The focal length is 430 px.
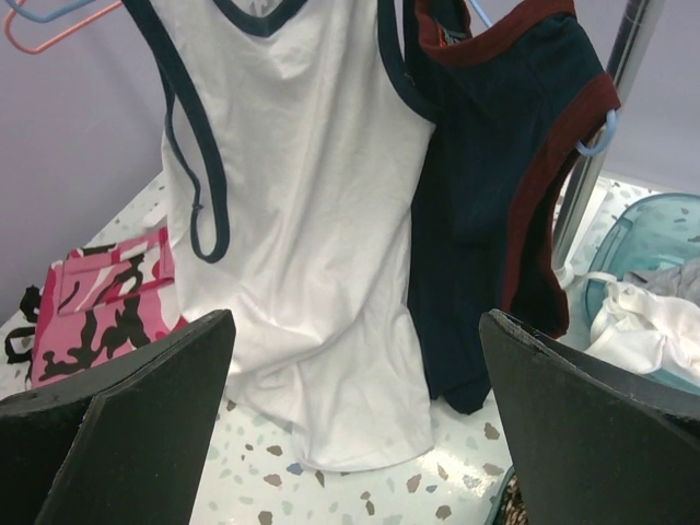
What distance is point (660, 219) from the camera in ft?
1.931

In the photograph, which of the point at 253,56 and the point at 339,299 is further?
the point at 339,299

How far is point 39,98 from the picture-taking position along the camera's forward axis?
0.609 m

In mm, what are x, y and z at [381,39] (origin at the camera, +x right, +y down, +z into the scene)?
(22, -220, 411)

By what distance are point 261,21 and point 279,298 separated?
290 millimetres

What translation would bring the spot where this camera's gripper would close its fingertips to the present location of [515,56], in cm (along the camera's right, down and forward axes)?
(9.3, -14.3, 10.0)

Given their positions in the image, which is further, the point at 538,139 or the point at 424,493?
the point at 424,493

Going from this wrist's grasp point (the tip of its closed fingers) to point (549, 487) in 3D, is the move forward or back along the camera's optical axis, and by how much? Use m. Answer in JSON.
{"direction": "back", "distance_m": 0.053}

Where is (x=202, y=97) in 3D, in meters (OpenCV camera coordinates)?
(-0.134, -0.147, 0.366)

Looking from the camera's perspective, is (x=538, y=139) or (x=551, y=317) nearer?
(x=538, y=139)

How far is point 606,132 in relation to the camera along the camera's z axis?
220 mm

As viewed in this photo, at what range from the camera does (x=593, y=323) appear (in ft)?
1.428

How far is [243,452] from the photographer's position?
1.619ft

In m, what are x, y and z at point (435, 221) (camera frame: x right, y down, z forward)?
(0.092, -0.057, 0.516)

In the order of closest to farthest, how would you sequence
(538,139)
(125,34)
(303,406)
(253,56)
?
(538,139) → (253,56) → (303,406) → (125,34)

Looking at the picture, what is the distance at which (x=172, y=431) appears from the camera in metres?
0.102

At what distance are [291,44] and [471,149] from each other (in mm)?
193

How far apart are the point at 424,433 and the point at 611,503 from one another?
1.409 feet

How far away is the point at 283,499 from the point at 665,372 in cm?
40.4

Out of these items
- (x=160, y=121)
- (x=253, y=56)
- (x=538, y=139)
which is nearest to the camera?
(x=538, y=139)

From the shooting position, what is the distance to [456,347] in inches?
18.52

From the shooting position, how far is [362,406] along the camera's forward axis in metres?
0.505

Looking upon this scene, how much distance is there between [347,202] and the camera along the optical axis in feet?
1.678

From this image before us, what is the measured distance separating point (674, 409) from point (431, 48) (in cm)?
31.2

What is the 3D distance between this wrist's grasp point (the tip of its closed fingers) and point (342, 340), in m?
0.410

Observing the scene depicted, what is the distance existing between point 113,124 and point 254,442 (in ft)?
1.881

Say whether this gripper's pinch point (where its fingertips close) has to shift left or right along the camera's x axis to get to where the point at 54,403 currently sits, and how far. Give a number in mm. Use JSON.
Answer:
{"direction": "left", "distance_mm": 48}
